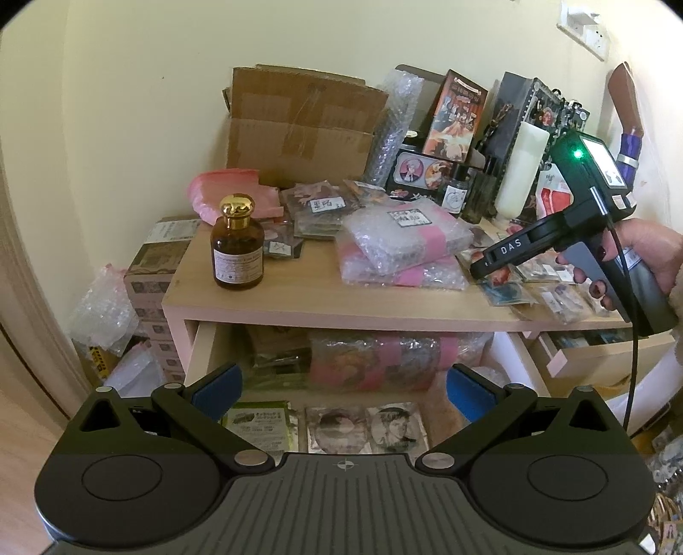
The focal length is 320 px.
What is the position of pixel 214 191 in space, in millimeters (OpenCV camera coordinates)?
(-159, -124, 349)

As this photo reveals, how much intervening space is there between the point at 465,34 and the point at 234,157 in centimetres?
45.6

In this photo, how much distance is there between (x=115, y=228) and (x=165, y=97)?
1.025ft

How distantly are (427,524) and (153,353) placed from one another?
2.227 ft

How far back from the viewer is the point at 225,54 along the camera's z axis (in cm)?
38.8

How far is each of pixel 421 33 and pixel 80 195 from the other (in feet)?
2.470

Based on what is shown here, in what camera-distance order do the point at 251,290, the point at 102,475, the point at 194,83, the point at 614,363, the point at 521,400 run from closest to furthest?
1. the point at 102,475
2. the point at 521,400
3. the point at 251,290
4. the point at 614,363
5. the point at 194,83

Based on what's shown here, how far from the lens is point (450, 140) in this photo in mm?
475

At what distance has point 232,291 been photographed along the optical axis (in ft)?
0.865

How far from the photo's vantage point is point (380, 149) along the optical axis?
0.410 meters

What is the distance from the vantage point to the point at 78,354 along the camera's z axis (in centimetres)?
54.0

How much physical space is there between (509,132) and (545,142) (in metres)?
0.067

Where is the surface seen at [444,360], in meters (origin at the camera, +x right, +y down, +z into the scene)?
(0.110, 0.073, 0.336)

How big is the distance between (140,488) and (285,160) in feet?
1.363

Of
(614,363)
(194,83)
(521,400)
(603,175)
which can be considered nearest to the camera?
(521,400)

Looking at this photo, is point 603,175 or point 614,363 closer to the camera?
point 603,175

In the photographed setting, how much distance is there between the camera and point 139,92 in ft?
1.294

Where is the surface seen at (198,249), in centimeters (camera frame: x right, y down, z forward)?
(-15.1, -4.6, 30.0)

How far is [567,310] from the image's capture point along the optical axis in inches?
12.53

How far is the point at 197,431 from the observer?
0.226ft

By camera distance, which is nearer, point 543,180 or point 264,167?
point 264,167

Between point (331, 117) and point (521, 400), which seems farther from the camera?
point (331, 117)

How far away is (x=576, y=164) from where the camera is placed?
18.6 centimetres
